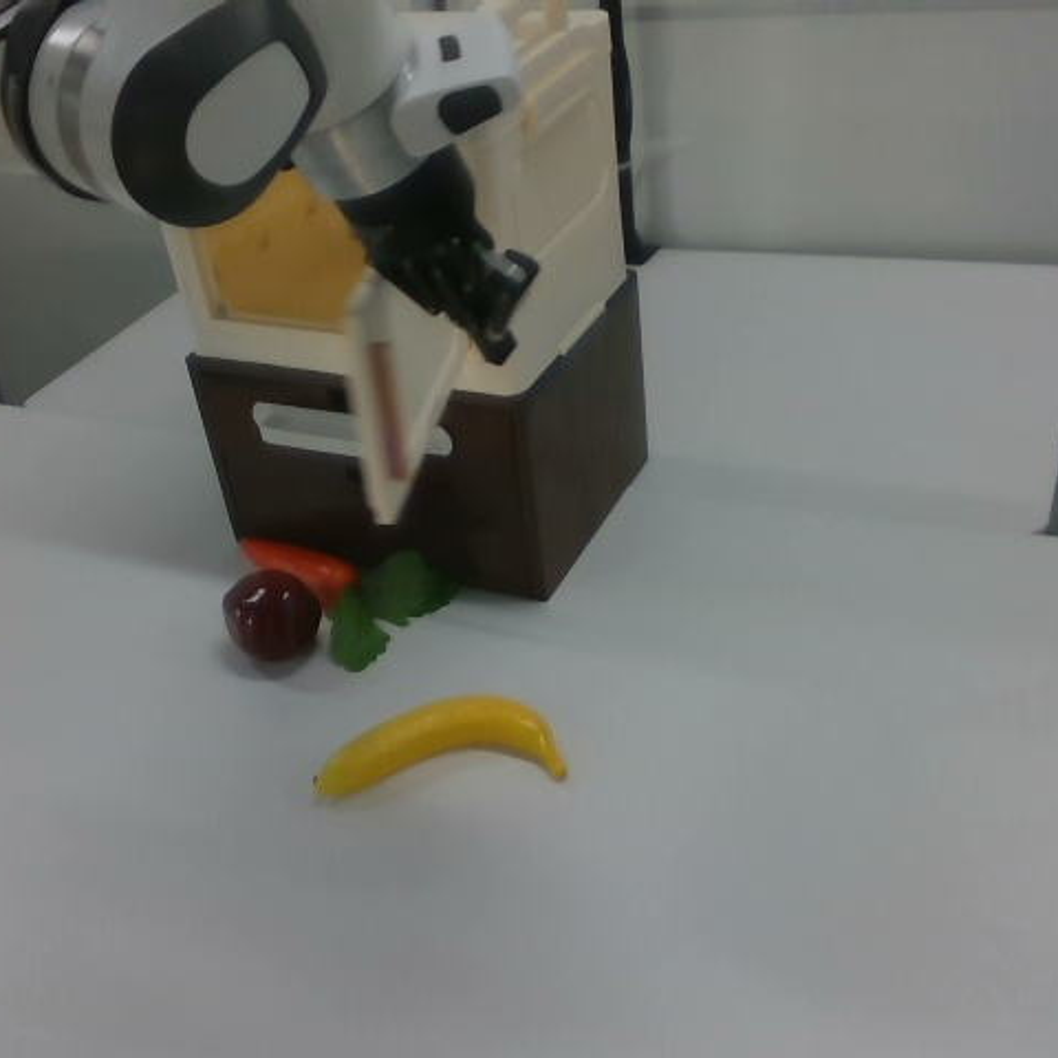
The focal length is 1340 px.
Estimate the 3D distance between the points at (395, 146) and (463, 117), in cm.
3.9
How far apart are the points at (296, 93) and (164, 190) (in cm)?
7.7
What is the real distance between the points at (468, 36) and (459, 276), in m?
0.139
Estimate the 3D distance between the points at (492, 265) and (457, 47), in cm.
12.4
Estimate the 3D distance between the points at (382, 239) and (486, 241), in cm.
6.3
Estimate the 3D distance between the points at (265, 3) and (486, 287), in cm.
25.1
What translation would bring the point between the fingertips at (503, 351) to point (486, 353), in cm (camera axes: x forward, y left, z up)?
-1.0, 1.2, -0.3
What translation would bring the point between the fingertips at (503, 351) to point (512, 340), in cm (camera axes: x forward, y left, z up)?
-1.7, -0.5, 0.5
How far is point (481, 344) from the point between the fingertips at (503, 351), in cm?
2.2
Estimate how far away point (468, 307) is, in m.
0.806
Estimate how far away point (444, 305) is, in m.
0.819
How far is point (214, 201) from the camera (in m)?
0.620
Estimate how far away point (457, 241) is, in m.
0.755
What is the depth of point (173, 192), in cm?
60.8
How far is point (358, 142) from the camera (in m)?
0.680
